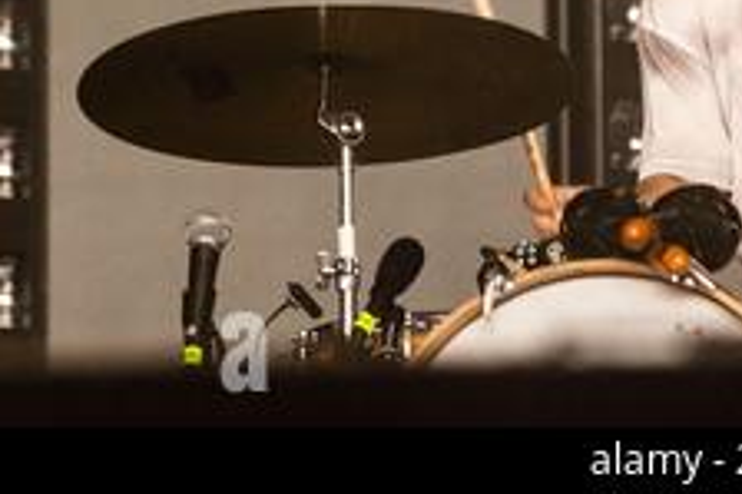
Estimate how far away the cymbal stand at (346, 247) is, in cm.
723.4
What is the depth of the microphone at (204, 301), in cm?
686.3
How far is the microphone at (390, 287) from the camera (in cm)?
755.9
